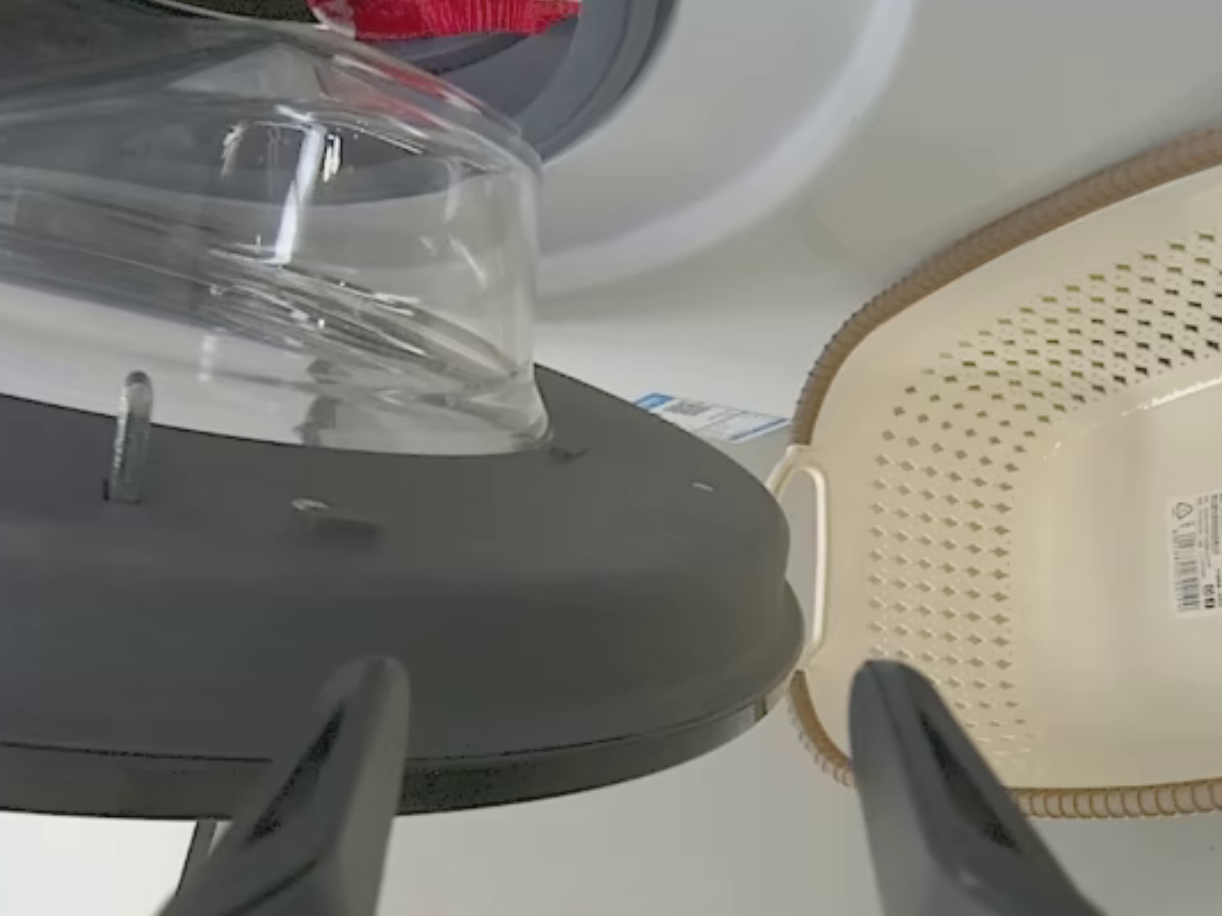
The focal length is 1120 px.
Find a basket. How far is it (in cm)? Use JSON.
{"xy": [1026, 444], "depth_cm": 58.6}
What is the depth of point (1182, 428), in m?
0.52
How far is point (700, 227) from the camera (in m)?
0.49
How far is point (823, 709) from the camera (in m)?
0.53
